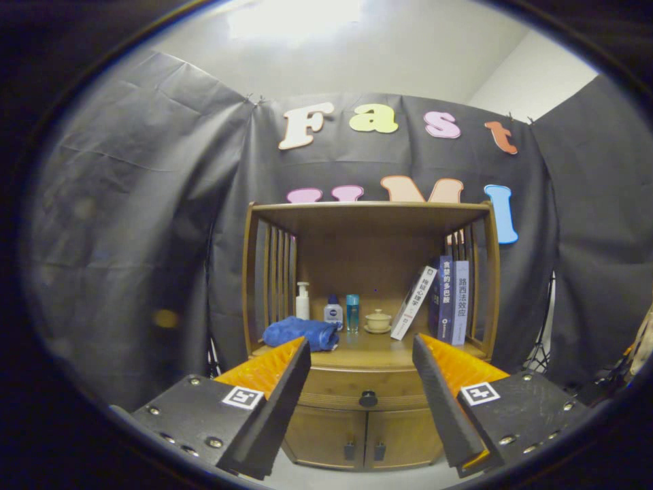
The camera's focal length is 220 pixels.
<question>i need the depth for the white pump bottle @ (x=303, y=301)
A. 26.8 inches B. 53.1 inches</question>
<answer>A</answer>
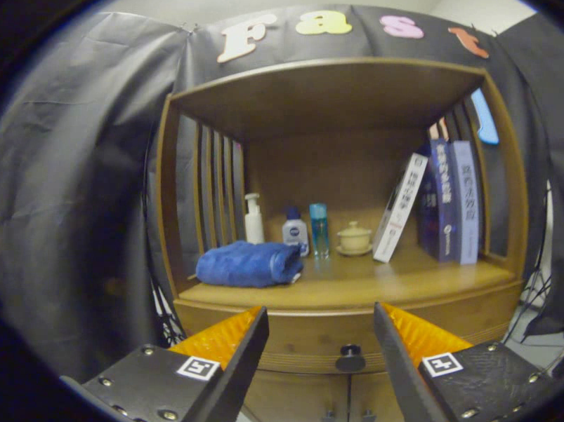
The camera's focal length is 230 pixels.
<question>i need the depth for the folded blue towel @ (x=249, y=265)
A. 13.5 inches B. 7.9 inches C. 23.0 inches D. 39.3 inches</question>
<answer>A</answer>
